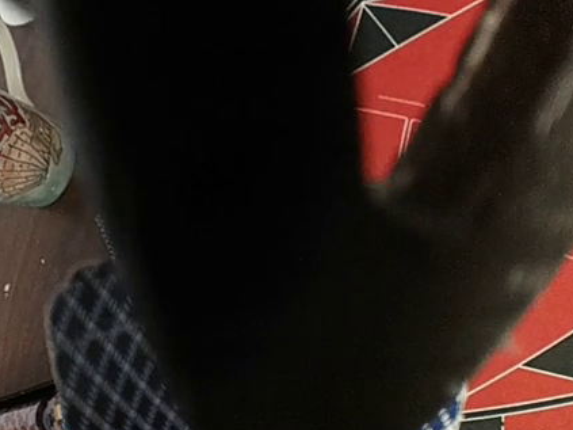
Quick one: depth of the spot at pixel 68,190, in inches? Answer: 13.4 in.
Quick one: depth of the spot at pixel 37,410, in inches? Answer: 10.9 in.
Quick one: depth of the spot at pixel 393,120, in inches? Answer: 10.5 in.
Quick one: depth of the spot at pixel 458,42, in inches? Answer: 10.2 in.
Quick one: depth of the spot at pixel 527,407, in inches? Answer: 8.7 in.
